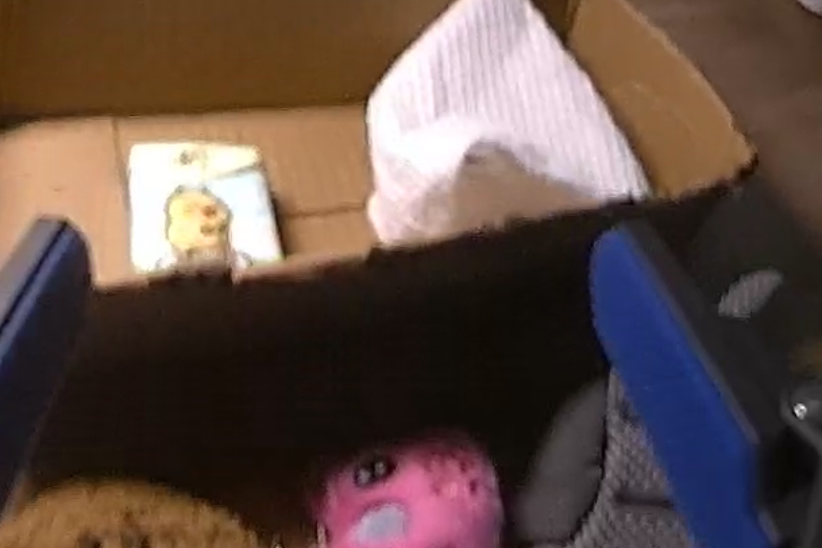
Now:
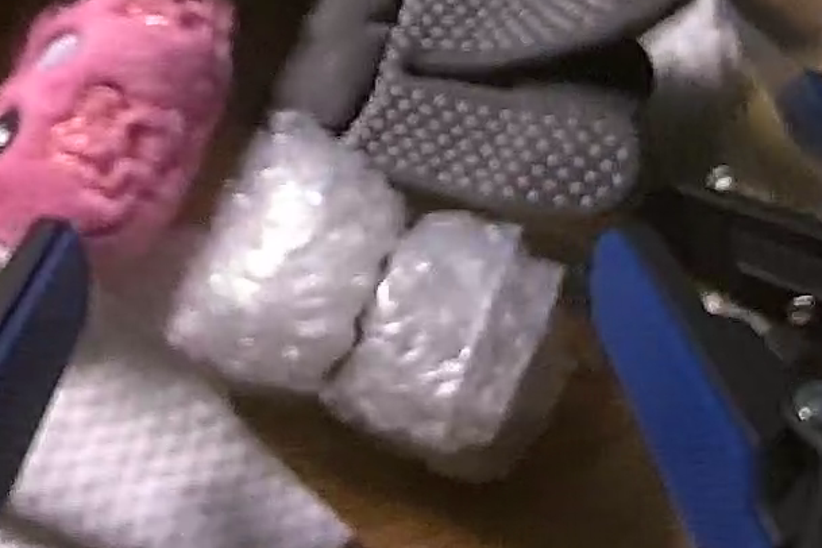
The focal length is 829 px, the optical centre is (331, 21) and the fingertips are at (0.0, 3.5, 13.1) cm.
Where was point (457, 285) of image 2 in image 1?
out of view
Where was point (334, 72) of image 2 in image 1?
[565, 504]
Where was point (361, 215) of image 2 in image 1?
out of view
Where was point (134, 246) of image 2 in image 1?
out of view
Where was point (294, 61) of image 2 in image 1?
[530, 494]
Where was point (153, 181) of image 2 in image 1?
out of view
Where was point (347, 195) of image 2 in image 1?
out of view
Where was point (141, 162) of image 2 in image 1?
out of view
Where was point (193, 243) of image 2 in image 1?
out of view
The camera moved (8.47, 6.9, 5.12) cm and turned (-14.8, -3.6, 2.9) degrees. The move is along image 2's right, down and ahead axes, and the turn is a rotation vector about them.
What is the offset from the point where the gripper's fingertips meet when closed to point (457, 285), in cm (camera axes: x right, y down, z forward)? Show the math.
In image 1: out of view, so can't triangulate
Depth ≈ 12.1 cm
Right of the camera ≈ 1.9 cm
Down from the camera ≈ 4.0 cm
From the fingertips = (right, down, depth) - fingertips = (1.9, 4.0, 12.1) - (0.0, 3.5, 13.1) = (1.9, 0.5, -1.0) cm
Between the fingers? yes
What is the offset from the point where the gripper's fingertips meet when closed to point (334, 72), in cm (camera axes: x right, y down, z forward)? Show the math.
In image 1: (565, 504)
Lens distortion: too large to triangulate
Depth ≈ 17.2 cm
Right of the camera = (x - centre x) * depth / focal length = (334 - 331) * 17.2 / 829 = 0.1 cm
Down from the camera = (y - centre y) * depth / focal length = (72 - 21) * 17.2 / 829 = 1.1 cm
From the fingertips = (right, down, depth) - fingertips = (0.1, 1.1, 17.2) - (0.0, 3.5, 13.1) = (0.1, -2.4, 4.1) cm
Between the fingers? no
